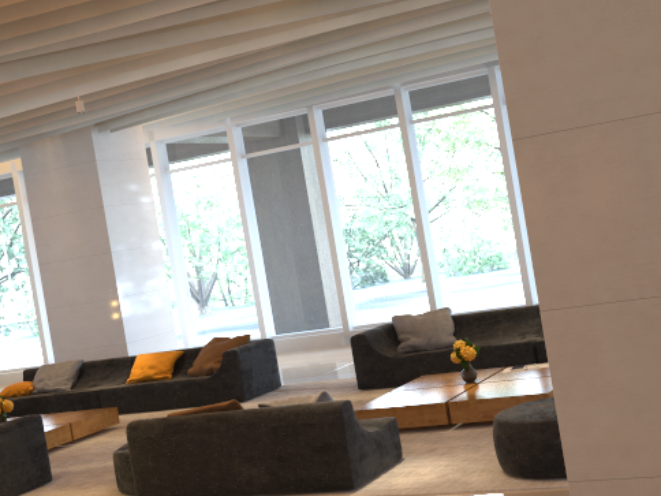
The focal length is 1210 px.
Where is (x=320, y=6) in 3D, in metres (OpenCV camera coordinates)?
(-0.09, -2.04, 10.22)

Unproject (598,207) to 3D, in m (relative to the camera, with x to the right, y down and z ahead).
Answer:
(0.94, -0.14, 4.27)

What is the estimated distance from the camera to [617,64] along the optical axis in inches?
166

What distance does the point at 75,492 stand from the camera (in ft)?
30.2

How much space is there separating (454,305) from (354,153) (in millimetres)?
2619

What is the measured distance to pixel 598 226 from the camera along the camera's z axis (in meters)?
4.28

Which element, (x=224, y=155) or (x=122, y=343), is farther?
(x=224, y=155)

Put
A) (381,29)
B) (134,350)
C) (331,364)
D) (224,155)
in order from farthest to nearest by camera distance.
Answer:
(224,155)
(134,350)
(331,364)
(381,29)

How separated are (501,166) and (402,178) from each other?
1.47m

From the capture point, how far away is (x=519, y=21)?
4335 mm

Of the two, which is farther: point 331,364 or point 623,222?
point 331,364

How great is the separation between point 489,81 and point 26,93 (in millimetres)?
6480

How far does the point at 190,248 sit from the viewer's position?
1884 centimetres

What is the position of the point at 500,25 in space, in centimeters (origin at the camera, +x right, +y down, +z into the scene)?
(61, -80, 437)

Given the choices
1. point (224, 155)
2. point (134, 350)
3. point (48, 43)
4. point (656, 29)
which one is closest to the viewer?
point (656, 29)

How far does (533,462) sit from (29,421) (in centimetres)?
440

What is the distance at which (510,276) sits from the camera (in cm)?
1674

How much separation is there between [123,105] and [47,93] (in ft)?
5.98

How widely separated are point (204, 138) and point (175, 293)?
243cm

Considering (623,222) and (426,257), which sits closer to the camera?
(623,222)

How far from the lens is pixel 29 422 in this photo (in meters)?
9.64

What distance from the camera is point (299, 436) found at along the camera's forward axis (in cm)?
774

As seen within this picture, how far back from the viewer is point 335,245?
17562mm
